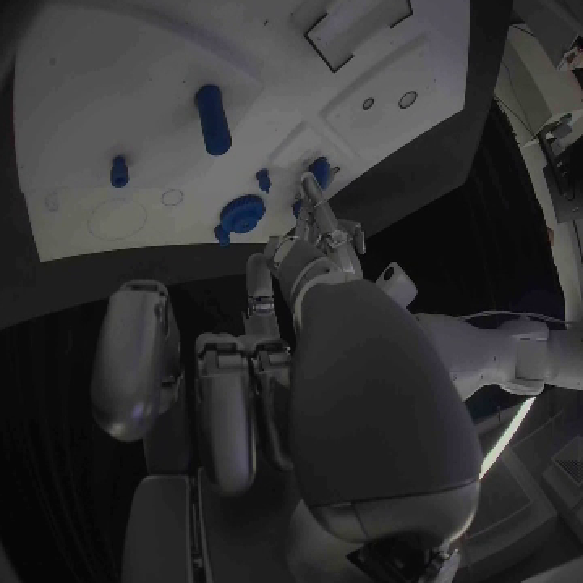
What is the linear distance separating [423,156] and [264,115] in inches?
12.28

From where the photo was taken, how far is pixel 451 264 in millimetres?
1139

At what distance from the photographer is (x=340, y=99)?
0.568 feet

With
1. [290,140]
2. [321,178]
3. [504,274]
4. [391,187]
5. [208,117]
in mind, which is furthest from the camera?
[504,274]

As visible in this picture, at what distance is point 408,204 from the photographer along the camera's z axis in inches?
22.23

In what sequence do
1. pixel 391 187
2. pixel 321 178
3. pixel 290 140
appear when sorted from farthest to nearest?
1. pixel 391 187
2. pixel 321 178
3. pixel 290 140

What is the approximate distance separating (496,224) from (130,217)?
1671 mm

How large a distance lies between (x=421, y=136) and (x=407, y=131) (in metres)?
0.048

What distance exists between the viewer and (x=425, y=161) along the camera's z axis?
34.5cm

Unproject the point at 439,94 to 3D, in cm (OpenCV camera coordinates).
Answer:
(16.7, -19.1, 18.1)

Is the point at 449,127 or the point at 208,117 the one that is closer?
the point at 208,117

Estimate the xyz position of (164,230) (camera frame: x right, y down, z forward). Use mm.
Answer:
(-160, -63, 248)

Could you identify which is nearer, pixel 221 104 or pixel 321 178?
pixel 221 104

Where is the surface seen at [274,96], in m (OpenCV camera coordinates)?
(-0.016, -0.128, 0.153)

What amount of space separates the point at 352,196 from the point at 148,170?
34.6 centimetres

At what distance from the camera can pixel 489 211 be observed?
1.012 m

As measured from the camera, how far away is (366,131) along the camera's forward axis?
22.5 centimetres

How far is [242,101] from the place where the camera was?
13.5 centimetres

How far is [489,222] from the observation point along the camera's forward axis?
1019mm

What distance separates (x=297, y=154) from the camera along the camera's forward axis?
22.8cm

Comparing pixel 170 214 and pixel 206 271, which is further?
pixel 206 271

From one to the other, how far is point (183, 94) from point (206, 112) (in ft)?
0.068

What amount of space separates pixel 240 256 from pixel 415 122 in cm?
36.7
